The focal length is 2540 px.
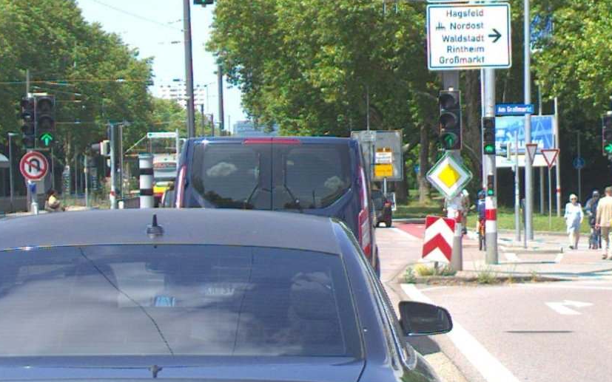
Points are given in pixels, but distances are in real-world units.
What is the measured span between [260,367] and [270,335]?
30.2 inches

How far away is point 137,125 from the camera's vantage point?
77085 millimetres

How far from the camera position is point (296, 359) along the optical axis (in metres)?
6.54

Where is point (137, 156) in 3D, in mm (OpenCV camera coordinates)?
(-5125, -1038, 77085)

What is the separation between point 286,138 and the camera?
22374 millimetres

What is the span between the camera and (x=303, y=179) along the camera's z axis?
878 inches

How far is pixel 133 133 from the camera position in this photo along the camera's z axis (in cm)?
7713

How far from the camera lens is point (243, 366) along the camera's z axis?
20.8 ft

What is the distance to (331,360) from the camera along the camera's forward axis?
21.7 feet

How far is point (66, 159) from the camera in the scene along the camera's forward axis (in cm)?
5369

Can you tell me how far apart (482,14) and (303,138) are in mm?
25465

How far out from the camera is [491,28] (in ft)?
156

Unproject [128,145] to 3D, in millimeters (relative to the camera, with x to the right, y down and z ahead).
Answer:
(-5401, -1369, 77078)

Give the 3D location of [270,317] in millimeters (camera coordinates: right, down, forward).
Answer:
(-97, 348, 7011)
